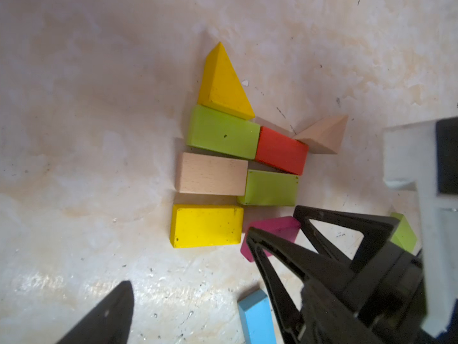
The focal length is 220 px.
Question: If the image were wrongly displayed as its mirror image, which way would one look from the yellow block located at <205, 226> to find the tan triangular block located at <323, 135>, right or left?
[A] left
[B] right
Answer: [A] left

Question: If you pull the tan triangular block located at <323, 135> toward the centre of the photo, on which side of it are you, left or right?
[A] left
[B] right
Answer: [A] left

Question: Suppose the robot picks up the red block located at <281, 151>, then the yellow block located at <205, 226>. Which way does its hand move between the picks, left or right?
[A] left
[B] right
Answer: [A] left

